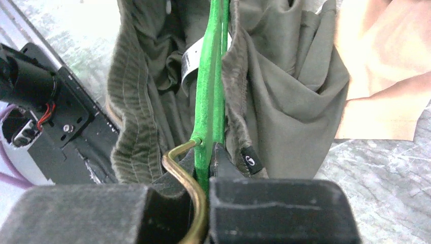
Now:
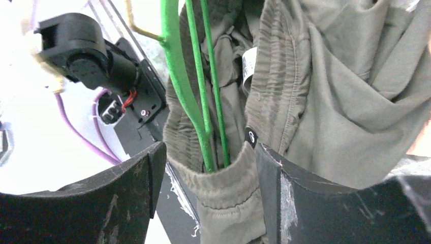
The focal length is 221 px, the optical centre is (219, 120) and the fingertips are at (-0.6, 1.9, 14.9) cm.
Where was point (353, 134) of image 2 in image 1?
[292, 127]
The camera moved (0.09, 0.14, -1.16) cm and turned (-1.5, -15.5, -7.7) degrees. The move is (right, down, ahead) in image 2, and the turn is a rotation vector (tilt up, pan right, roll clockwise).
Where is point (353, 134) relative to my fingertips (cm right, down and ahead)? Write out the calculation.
Match in image 1: (292, 127)
Lens distortion: small, but there's too little parallax to triangulate reliably
Estimated depth ≈ 19.8 cm
Right of the camera ≈ 12.2 cm
Down from the camera ≈ 1.2 cm
From the fingertips = (right, down, depth) − fingertips = (12.2, 1.2, 19.8) − (-0.6, 1.9, 14.9) = (12.8, -0.7, 4.9) cm
Between the fingers? no
